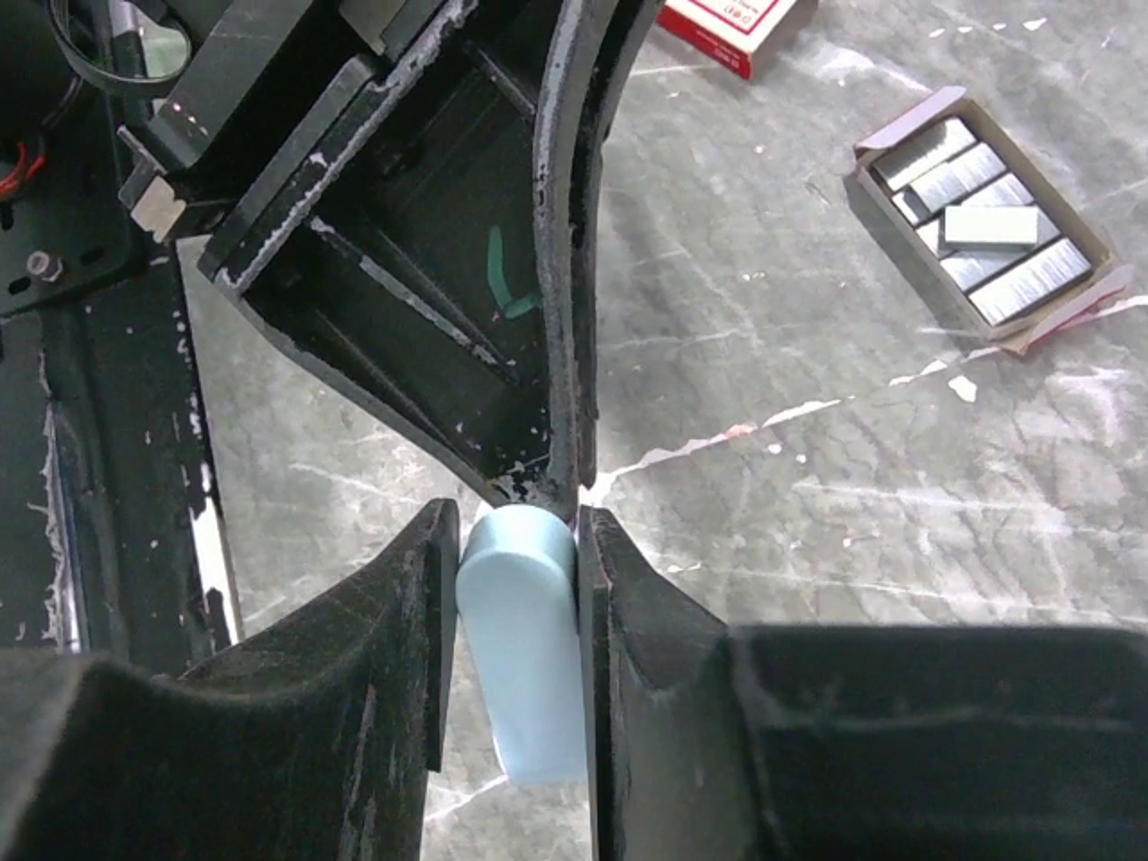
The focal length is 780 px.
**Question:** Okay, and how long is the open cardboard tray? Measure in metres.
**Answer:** 0.083 m

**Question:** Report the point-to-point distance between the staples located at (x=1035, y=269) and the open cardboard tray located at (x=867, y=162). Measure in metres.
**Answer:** 0.062 m

